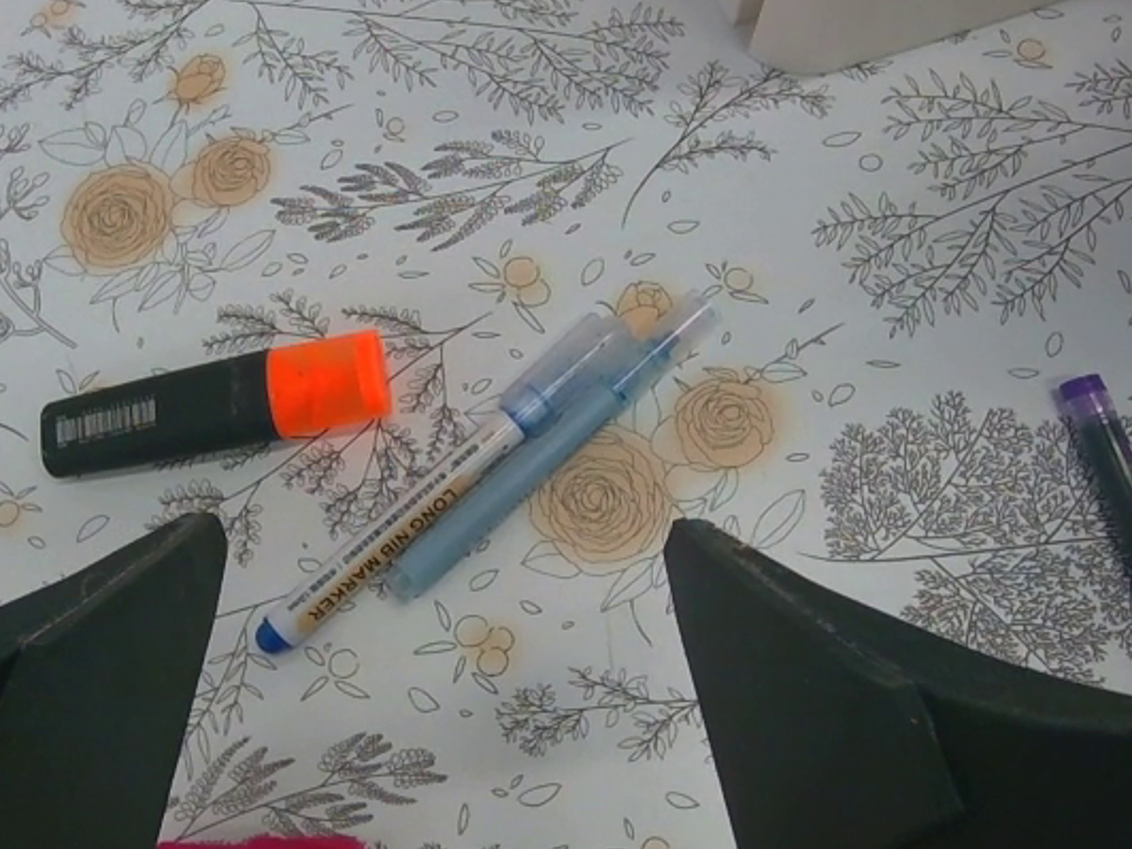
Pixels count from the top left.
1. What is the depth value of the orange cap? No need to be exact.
Close to 24 centimeters.
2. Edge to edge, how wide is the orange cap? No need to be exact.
It measures about 3 centimeters.
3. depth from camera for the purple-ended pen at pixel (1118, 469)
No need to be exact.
Roughly 21 centimeters from the viewpoint.
